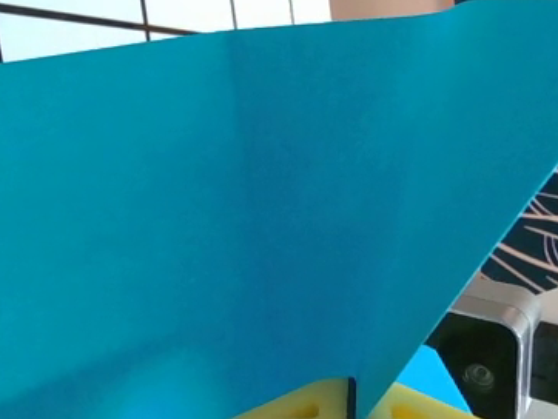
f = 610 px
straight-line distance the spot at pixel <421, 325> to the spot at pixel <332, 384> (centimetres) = 1.6
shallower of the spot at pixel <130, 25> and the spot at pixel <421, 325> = spot at pixel <421, 325>
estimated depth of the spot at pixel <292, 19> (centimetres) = 51.9
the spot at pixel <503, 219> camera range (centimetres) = 8.1
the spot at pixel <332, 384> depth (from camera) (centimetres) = 8.7
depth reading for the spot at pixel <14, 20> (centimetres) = 27.0
